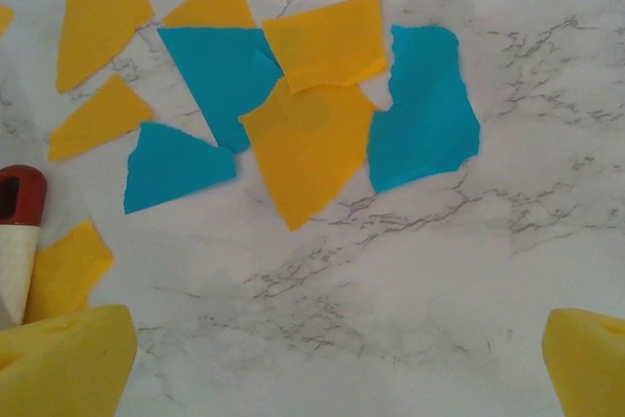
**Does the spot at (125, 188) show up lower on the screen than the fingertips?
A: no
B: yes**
A

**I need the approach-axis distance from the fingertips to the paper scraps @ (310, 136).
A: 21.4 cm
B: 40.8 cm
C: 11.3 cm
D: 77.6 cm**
C

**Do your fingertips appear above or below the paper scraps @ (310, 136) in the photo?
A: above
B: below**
B

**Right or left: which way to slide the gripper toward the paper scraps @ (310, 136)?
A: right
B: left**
B

